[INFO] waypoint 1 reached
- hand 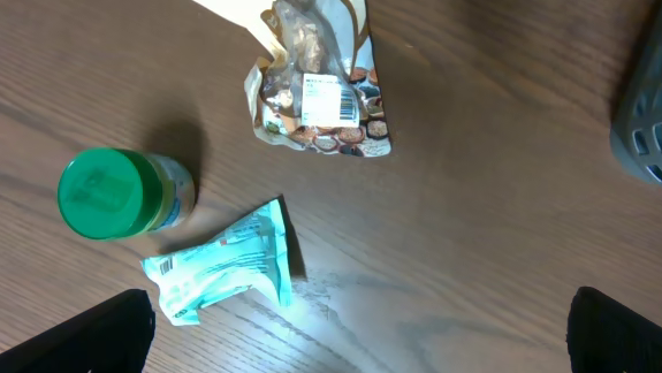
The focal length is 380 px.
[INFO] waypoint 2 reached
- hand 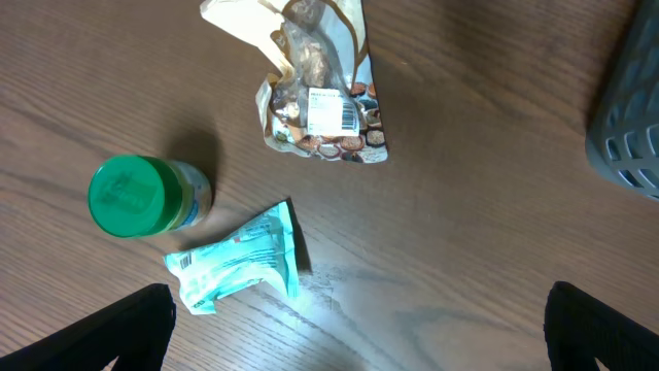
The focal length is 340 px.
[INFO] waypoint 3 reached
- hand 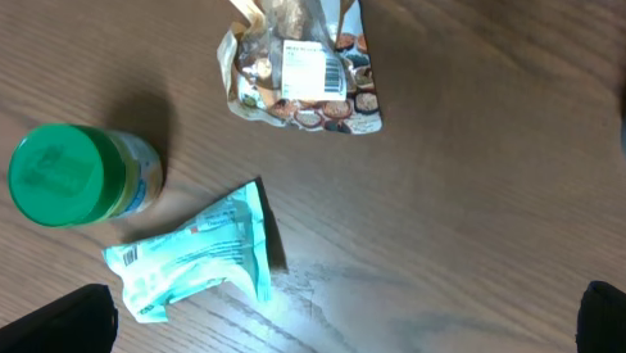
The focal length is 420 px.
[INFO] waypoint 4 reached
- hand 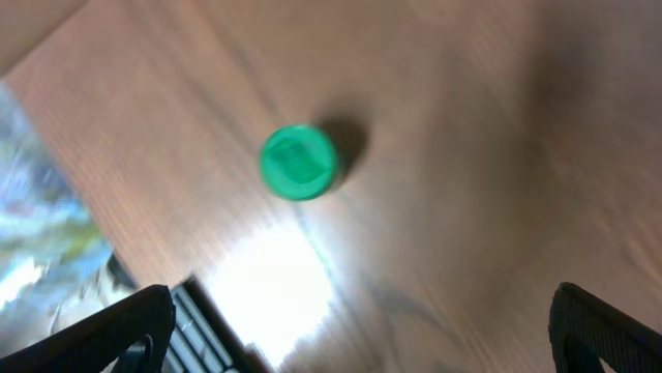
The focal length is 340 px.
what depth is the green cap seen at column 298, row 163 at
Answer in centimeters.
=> 28.7 centimetres
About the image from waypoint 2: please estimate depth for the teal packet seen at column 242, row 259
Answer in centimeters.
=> 28.6 centimetres
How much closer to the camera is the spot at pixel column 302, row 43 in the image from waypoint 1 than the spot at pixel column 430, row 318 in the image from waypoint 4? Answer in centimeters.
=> 6.4 centimetres
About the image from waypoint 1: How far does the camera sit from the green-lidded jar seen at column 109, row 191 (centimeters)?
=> 25.7 centimetres
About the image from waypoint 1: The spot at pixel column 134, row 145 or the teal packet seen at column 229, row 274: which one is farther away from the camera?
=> the spot at pixel column 134, row 145
